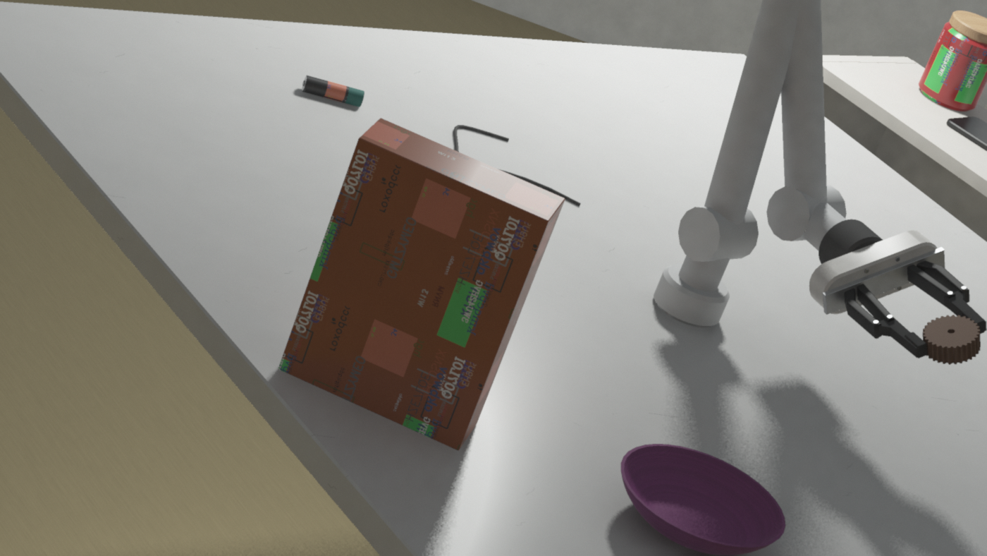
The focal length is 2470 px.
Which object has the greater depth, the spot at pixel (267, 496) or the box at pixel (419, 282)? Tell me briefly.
The spot at pixel (267, 496) is deeper.
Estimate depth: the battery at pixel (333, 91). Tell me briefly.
Looks like 2.65 meters.
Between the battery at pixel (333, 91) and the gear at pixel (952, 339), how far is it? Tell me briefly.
Just about 0.76 meters.
